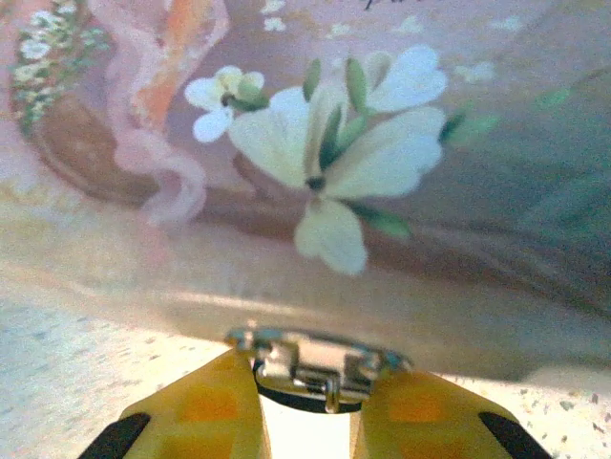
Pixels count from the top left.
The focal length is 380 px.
Prompt: Tell me the distance from the viewpoint to pixel (x=77, y=321).
Response: Close to 18.5 cm.

Prompt: is pixel (x=509, y=400) closer than 8 cm to the camera
Return a boolean.
Response: False

Prompt: Give me the direct distance from pixel (x=33, y=359) to pixel (x=365, y=385).
Response: Roughly 19.2 cm.

Prompt: Find the distance between pixel (x=284, y=352) and the camera.
Response: About 7.4 cm from the camera.

Prompt: Work out how far pixel (x=573, y=402) is from the camera's viewpoint.
Response: It's 13.7 cm away.

Prompt: When you look at this picture and think about how far things are from the camera, which would you say is nearer, pixel (x=33, y=359) or pixel (x=365, y=385)?
Response: It's pixel (x=365, y=385).

Prompt: what is distance of pixel (x=275, y=357) to the camera
Response: Its depth is about 7.6 cm.

